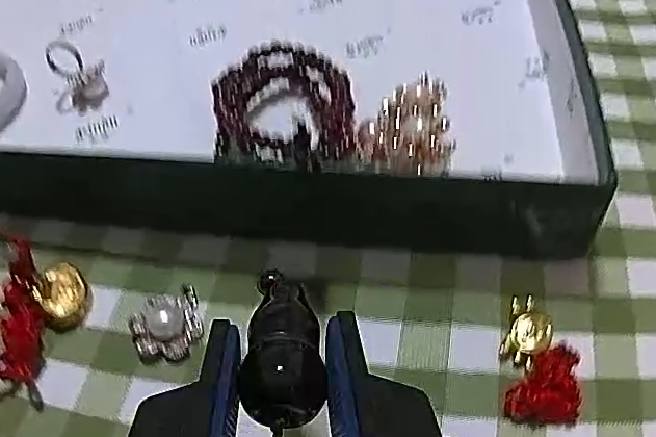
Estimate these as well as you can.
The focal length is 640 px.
Query: With zero at the image's left edge, would a horizontal ruler reading at the dark bead pendant exceed one at the pearl brooch?
Result: yes
Query: For an observer way out past the dark bead pendant and the pearl brooch, facing the camera, which would be the foreground object, the pearl brooch or the dark bead pendant?
Result: the pearl brooch
Query: If the wrist turned the camera toward the pearl brooch, would it be turning left or right?
Result: left
Query: Which wording, closer to or farther from, turns 'the dark bead pendant is ___ the lens than the pearl brooch' into an incorrect statement?
Result: farther from
